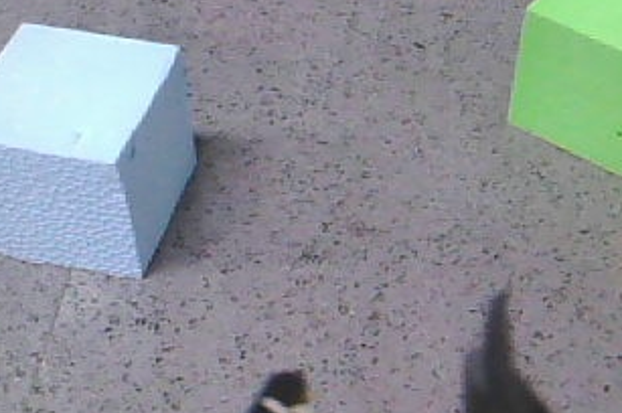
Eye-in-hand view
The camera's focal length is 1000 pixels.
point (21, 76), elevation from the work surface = 59 mm
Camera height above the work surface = 282 mm
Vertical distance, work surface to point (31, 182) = 43 mm
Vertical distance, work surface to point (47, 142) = 59 mm
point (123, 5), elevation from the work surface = 0 mm
